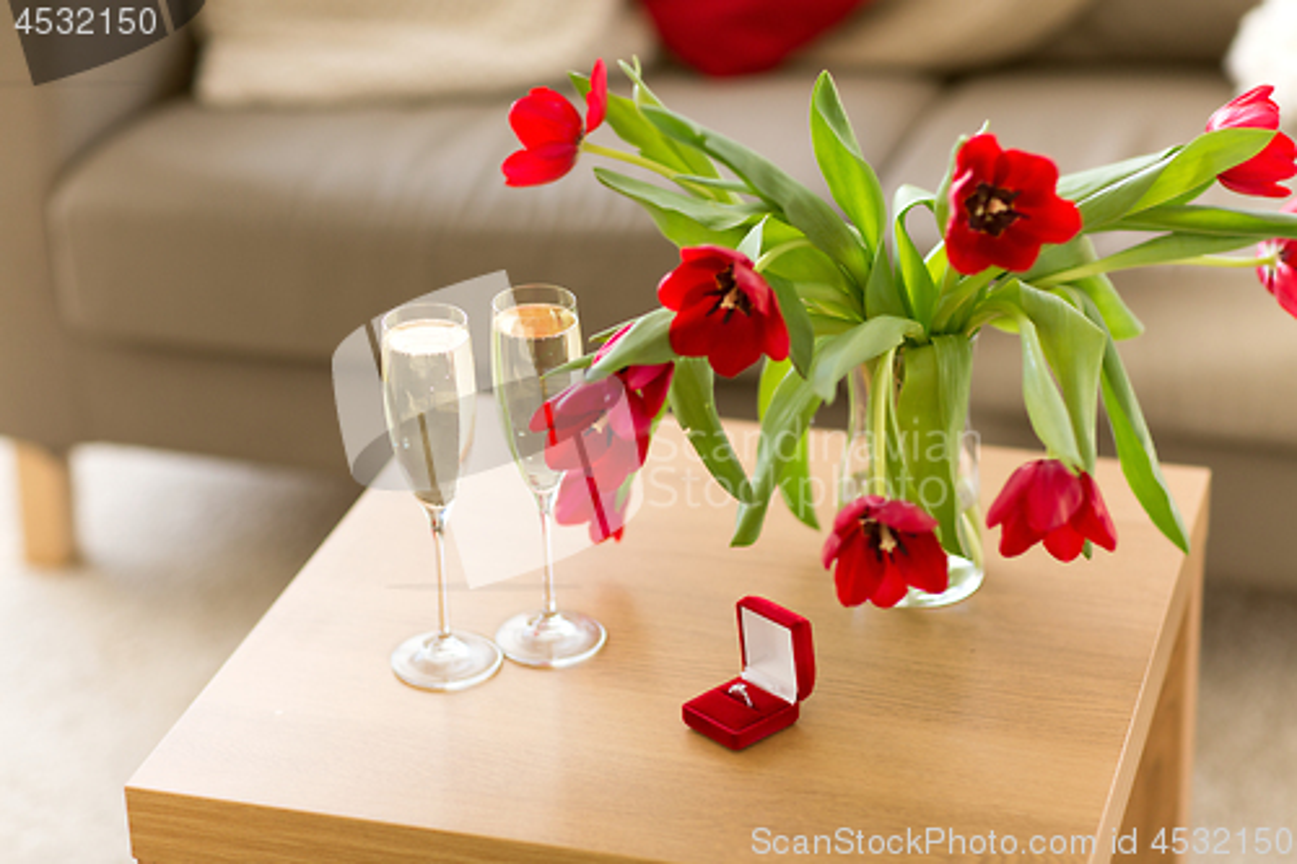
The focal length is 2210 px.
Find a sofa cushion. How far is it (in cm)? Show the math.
Location: (377, 216)
Endpoints: (58, 255), (929, 99)
Span in the image = √((929 − 58)² + (255 − 99)²) = 885 px
Actual span ≈ 77.4 cm
Distance = focal length × actual span / span in the image = 2210 × 77.4 / 885 = 193.3 cm
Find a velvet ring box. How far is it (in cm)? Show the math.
Location: (758, 678)
Endpoints: (722, 743), (795, 613)
Span in the image = √((795 − 722)² + (743 − 613)²) = 149 px
Actual span ≈ 8.0 cm
Distance = focal length × actual span / span in the image = 2210 × 8.0 / 149 = 118.7 cm
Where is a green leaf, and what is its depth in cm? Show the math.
Location: (1137, 442)
Endpoints: (1082, 297), (1186, 553)
Span in the image = √((1186 − 1082)² + (553 − 297)²) = 276 px
Actual span ≈ 14.4 cm
Distance = focal length × actual span / span in the image = 2210 × 14.4 / 276 = 115.3 cm
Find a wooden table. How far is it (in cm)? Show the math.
Location: (618, 735)
Endpoints: (136, 774), (1194, 673)
Span in the image = √((1194 − 136)² + (774 − 673)²) = 1063 px
Actual span ≈ 58.0 cm
Distance = focal length × actual span / span in the image = 2210 × 58.0 / 1063 = 120.6 cm
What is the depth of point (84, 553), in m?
2.131
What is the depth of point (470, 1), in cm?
215.2
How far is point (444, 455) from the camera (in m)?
1.169
